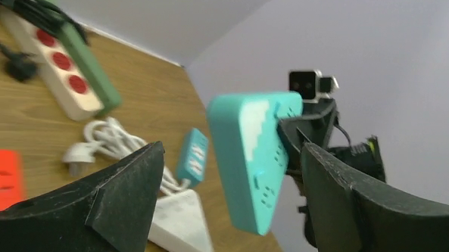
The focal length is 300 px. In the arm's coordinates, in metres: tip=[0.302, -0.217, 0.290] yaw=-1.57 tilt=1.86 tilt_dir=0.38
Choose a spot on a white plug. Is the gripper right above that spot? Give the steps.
White plug: at (75, 153)
Where the gripper would land: below the image
Offset right in the image: about -0.039 m
Offset up in the image: about 0.201 m
Image right, in the arm's axes = (cos(yaw), sin(yaw)) = (cos(-1.57), sin(-1.57)) = (0.001, -1.000)
Image up, in the arm's axes = (-sin(yaw), cos(yaw)) = (1.000, 0.001)
Move = offset right * image right + offset up * image up = -0.039 * (0.001, -1.000) + 0.201 * (1.000, 0.001) = (0.201, 0.039) m
Goal = tip + move = (0.302, -0.217) + (0.201, 0.039) = (0.503, -0.178) m
Distance to move = sqrt(0.201^2 + 0.039^2) = 0.205 m
Lined up (within 0.02 m)? 0.205 >= 0.02, so no
